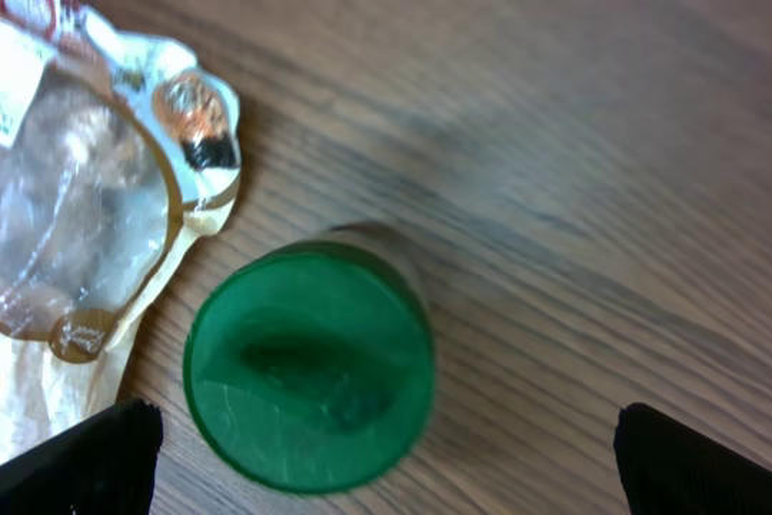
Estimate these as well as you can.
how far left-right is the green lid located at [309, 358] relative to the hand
22 mm to the left
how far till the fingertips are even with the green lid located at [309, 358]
23 mm
